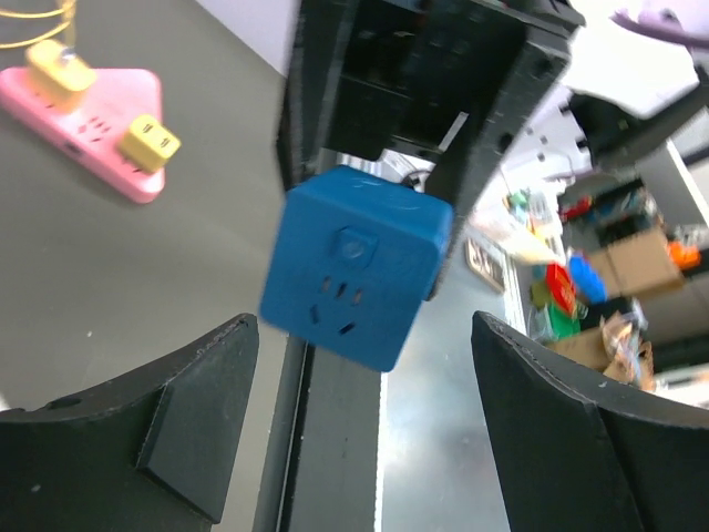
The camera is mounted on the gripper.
Suppose a laser rangefinder on the camera measures both. Which reflection returns sooner, the blue plug block near (360,249) or the pink socket block near (86,133)? Format: JSON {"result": "the blue plug block"}
Would `dist(the blue plug block near (360,249)) > dist(the pink socket block near (86,133))` evaluate to true, with dist measured from the camera? Format: JSON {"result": "no"}
Does the pink socket block near (86,133) appear somewhere other than left of the photo's centre? Format: JSON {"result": "no"}
Which way would a fan aimed from the blue plug block near (360,249) at the pink socket block near (86,133) push the air, right or left as seen by the camera? Format: JSON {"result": "left"}
